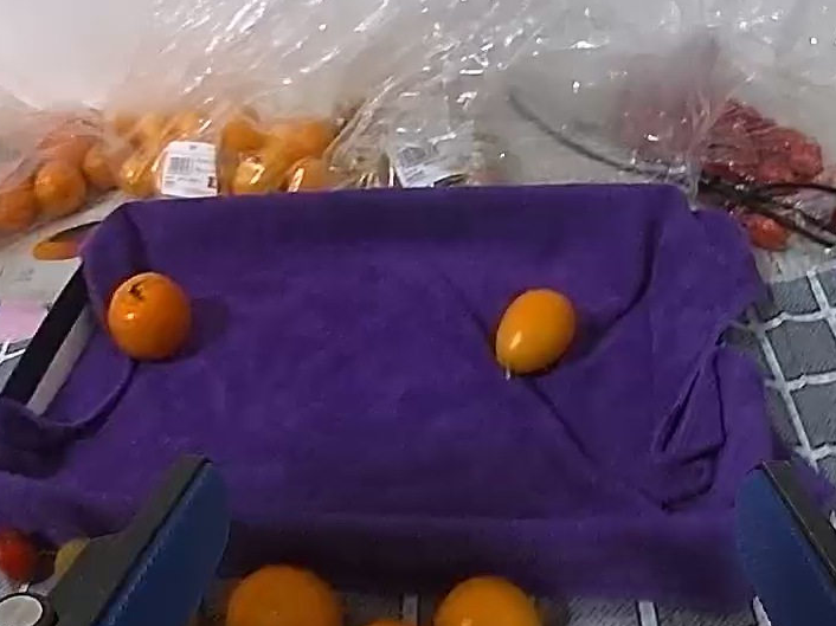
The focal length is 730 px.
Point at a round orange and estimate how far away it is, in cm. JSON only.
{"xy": [150, 316], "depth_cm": 32.5}
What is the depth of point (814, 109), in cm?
42.8
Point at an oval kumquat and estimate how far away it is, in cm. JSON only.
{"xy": [535, 328], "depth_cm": 31.2}
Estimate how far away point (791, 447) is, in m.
0.274
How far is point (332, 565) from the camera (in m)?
0.238
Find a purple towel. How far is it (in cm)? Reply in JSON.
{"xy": [399, 402], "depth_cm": 31.4}
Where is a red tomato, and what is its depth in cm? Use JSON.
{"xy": [11, 553], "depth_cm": 23.8}
